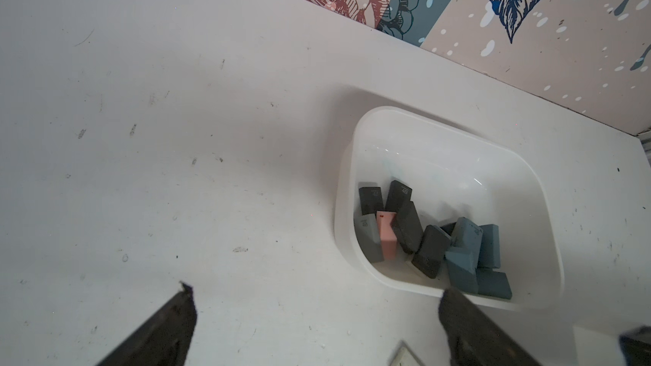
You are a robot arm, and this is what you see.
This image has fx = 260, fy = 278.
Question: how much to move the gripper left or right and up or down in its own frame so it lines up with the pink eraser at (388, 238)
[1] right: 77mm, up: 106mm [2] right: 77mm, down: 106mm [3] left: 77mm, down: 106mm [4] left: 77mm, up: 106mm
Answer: 2

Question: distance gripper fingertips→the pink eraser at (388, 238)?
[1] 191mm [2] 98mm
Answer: 1

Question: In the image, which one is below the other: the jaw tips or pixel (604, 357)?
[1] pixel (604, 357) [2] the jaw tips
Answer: 1

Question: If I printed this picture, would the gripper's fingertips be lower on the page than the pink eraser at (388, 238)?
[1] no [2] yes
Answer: 2

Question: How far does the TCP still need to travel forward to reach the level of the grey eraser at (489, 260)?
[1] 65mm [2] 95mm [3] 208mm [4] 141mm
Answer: 4

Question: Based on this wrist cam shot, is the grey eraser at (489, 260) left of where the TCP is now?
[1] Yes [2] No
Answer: 2

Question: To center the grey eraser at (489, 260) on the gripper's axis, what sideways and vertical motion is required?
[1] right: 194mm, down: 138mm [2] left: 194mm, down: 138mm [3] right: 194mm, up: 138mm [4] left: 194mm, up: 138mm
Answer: 1

